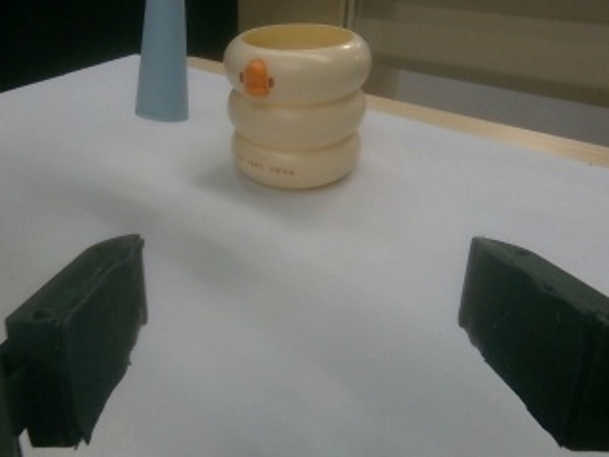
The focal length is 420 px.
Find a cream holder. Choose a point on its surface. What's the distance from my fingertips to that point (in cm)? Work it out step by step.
Where the fingertips would meet: at (298, 252), depth ≈ 11.2 cm
Cream holder: at (295, 63), depth ≈ 25.7 cm
Forward = object depth − fingertip depth = 25.7 − 11.2 = 14.5 cm
Right of the fingertips ≈ 1.0 cm
Down from the fingertips ≈ -10.9 cm
Total distance = √(forward² + right² + down²) = √(14.5² + 1.0² + (-10.9)²) = 18.2 cm
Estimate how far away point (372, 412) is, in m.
0.18
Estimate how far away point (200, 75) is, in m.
0.53
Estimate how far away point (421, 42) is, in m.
1.54
